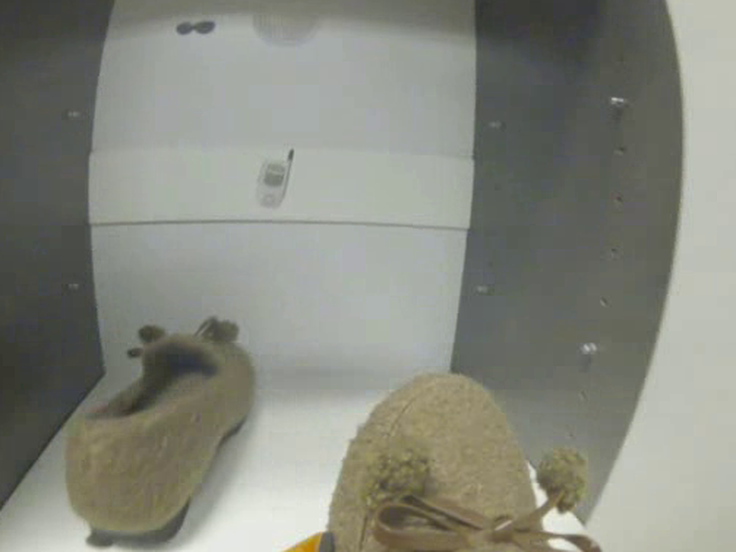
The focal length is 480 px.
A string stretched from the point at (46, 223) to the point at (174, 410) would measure 20.7 centimetres.
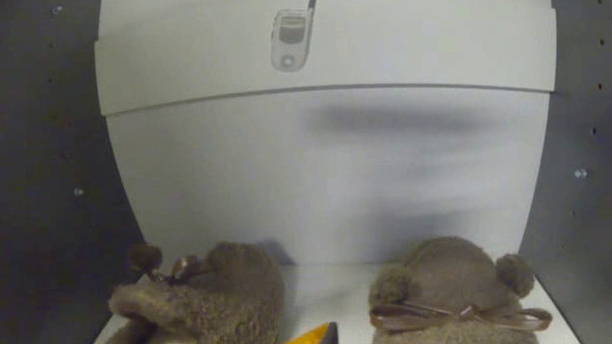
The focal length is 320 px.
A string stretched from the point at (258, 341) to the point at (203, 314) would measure 3.8 centimetres.
